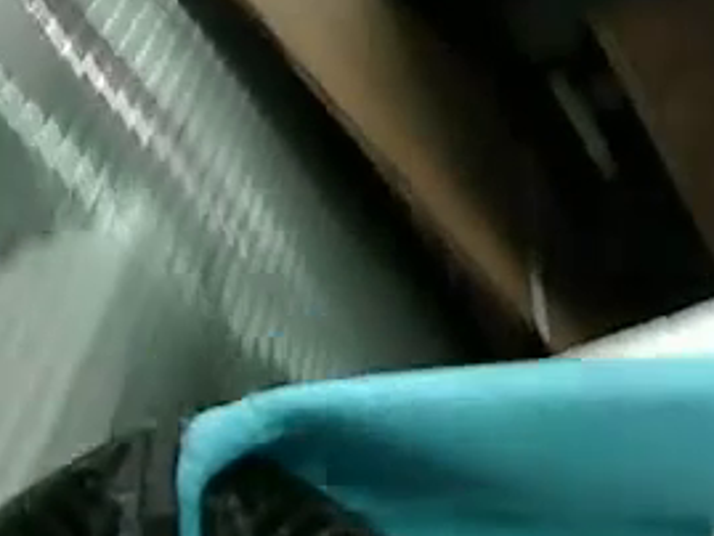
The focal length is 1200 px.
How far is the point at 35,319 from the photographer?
96.5 centimetres

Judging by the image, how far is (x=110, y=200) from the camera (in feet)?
3.654

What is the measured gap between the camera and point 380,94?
5.588 ft

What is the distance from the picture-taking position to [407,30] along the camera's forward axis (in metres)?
1.887

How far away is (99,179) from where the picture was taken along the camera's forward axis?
1112mm

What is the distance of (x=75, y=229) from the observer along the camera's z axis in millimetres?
1053

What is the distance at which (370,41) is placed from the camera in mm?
1742
